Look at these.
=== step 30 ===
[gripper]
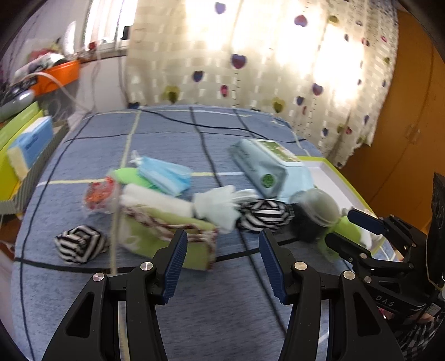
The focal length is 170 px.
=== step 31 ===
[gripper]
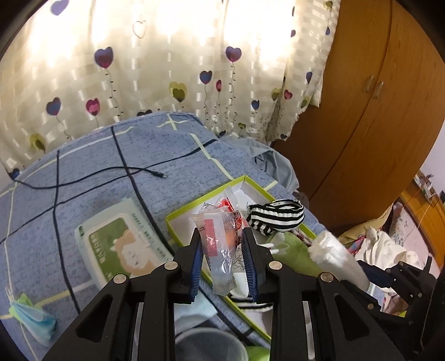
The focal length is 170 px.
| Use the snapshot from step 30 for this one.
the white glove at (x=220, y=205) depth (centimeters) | 19.6 |
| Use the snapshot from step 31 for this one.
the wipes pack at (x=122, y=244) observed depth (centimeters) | 13.7 |
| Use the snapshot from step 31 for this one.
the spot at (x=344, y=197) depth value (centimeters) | 76.1 |
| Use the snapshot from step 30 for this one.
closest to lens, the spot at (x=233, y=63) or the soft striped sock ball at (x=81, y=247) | soft striped sock ball at (x=81, y=247) |
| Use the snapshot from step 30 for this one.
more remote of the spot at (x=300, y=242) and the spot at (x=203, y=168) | spot at (x=203, y=168) |
